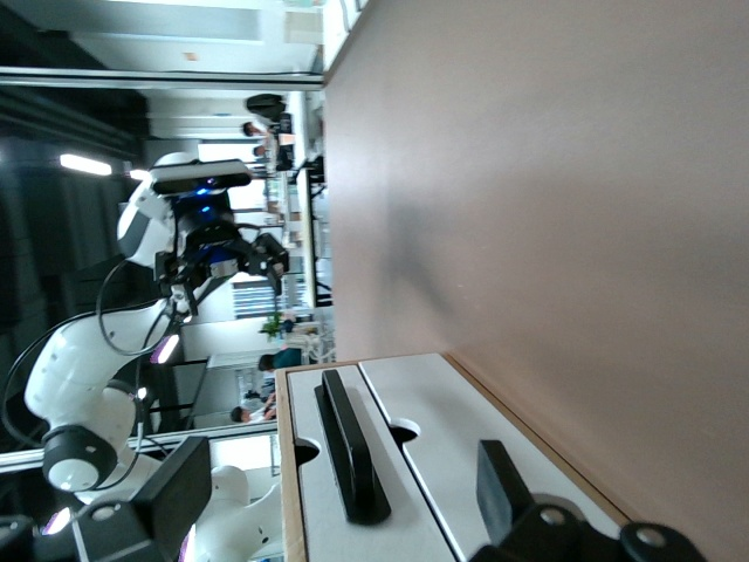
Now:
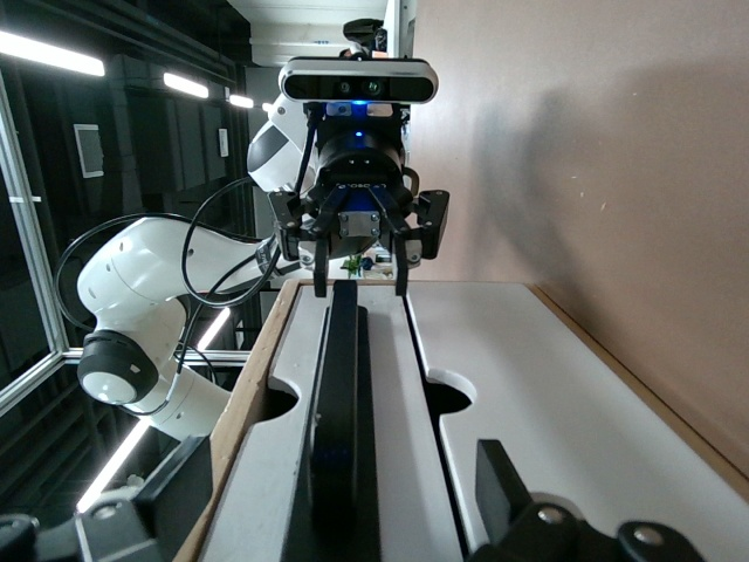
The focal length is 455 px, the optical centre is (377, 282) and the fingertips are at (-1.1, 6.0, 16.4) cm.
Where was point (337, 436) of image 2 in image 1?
[364, 454]
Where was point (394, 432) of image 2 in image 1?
[381, 457]
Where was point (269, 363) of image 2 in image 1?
[292, 429]
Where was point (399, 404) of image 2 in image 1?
[379, 443]
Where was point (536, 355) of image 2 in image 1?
[451, 402]
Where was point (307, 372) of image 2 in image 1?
[318, 431]
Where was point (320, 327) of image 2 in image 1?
[314, 400]
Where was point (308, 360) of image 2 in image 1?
[315, 423]
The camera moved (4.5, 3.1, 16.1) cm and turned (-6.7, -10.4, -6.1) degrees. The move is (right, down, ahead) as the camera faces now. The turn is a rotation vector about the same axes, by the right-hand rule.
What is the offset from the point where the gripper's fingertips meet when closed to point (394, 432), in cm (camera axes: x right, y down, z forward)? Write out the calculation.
In image 1: (381, 457)
Lens distortion: small
Without the rotation = (381, 457) rotated by (6.7, 10.4, 6.1) degrees = (447, 404)
Disparity in x = 447 - 394 = 53 px
Pixels from centre = 447 - 377 = 70 px
Depth = (focal length × move right - pixels from centre × move ahead) / disparity = (455 × 4.5 - 70 × 16.1) / 53 = (2047.5 - 1127) / 53 = 920.5 / 53 = 17.4 cm
Right of the camera = (x - centre x) × depth / focal length = (394 - 377) × 17.4 / 455 = 0.7 cm
Down from the camera = (y - centre y) × depth / focal length = (432 - 282) × 17.4 / 455 = 5.7 cm
From the fingertips = (right, down, depth) - fingertips = (0.7, 5.7, 17.4) - (-1.1, 6.0, 16.4) = (1.8, -0.3, 1.0) cm
If I closed now, would that point be between the fingertips? maybe
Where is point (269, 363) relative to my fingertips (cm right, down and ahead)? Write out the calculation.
In image 1: (292, 429)
Lens distortion: small
Without the rotation = (292, 429) rotated by (6.7, 10.4, 6.1) degrees = (365, 365)
Disparity in x = 365 - 269 = 96 px
Pixels from centre = 365 - 377 = -12 px
Depth = (focal length × move right - pixels from centre × move ahead) / disparity = (455 × 4.5 - (-12) × 16.1) / 96 = (2047.5 - (-193.2)) / 96 = 2240.7 / 96 = 23.3 cm
Right of the camera = (x - centre x) × depth / focal length = (269 - 377) × 23.3 / 455 = -5.5 cm
Down from the camera = (y - centre y) × depth / focal length = (363 - 282) × 23.3 / 455 = 4.1 cm
From the fingertips = (right, down, depth) - fingertips = (-5.5, 4.1, 23.3) - (-1.1, 6.0, 16.4) = (-4.4, -1.9, 6.9) cm
If I closed now, would that point be between the fingertips? no
